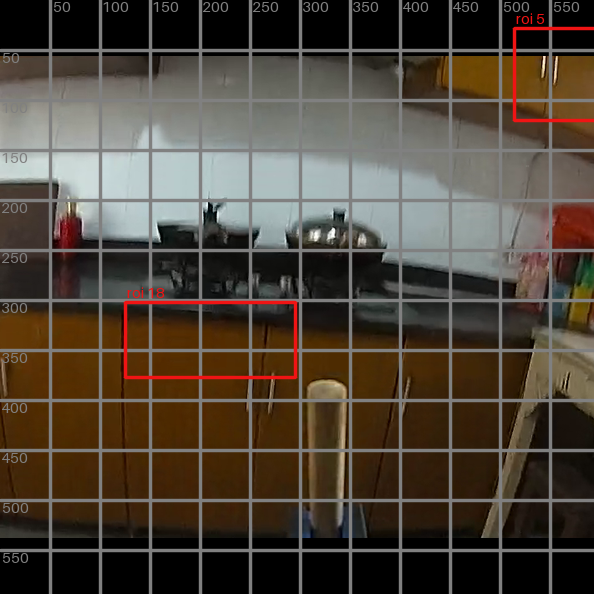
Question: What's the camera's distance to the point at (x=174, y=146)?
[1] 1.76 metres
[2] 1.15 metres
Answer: 1

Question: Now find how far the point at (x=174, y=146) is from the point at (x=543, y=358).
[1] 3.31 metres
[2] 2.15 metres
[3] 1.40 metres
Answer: 3

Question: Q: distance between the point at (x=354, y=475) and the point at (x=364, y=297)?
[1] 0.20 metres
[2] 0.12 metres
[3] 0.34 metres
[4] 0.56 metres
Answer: 4

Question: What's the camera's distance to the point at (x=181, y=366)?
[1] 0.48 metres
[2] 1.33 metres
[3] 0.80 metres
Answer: 2

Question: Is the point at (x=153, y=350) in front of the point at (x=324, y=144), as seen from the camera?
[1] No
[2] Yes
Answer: 2

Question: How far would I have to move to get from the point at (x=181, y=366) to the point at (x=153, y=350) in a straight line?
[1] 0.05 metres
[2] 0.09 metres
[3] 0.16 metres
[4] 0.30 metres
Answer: 2

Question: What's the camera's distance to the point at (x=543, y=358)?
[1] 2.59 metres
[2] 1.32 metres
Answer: 2

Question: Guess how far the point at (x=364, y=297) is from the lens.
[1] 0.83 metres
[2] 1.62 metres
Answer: 2

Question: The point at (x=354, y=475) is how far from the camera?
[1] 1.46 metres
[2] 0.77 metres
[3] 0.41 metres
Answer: 1

